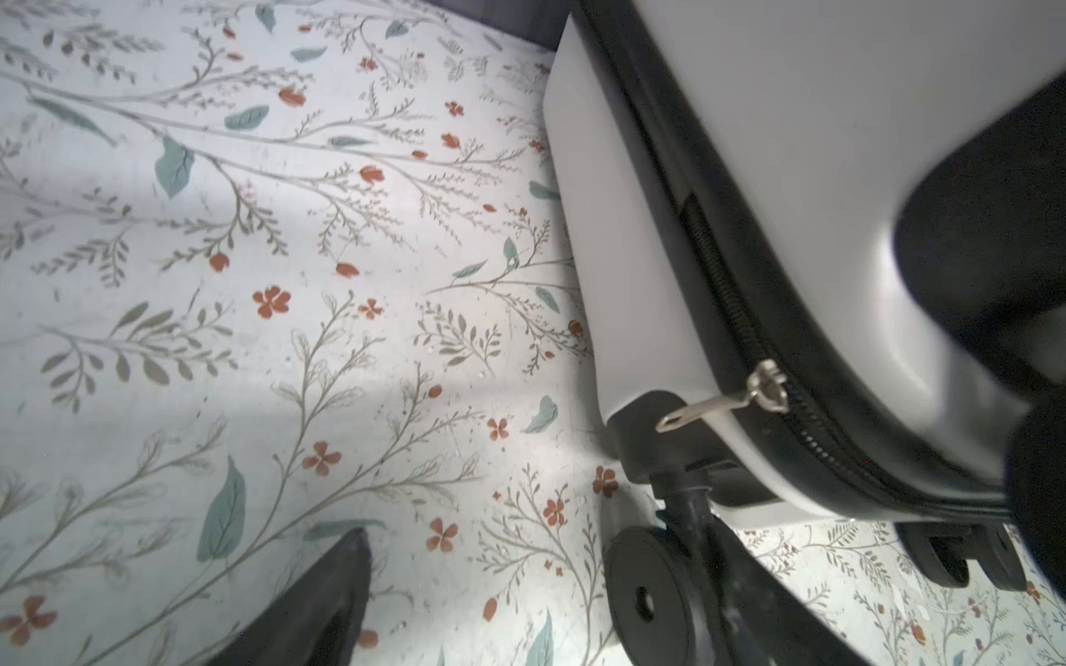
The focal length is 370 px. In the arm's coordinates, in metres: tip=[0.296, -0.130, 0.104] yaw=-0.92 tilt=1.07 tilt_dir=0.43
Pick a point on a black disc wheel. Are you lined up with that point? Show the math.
Black disc wheel: at (640, 600)
Where the gripper would land if it went straight down: (454, 566)
Error right in the picture ≈ 0.080 m
Error up in the picture ≈ -0.013 m
Picture right, in the arm's axes = (cos(yaw), sin(yaw)) = (cos(-0.92), sin(-0.92)) = (0.606, -0.796)
Picture up, in the arm's axes = (-sin(yaw), cos(yaw)) = (0.796, 0.606)
Move = error right * picture right + error up * picture up = 0.080 * (0.606, -0.796) + (-0.013) * (0.796, 0.606) = (0.038, -0.072) m
Target = tip + move = (0.296, -0.130) + (0.038, -0.072) = (0.334, -0.202) m
Length of the move = sqrt(0.038^2 + (-0.072)^2) = 0.081 m
Lined up (within 0.02 m)? 0.081 >= 0.02, so no
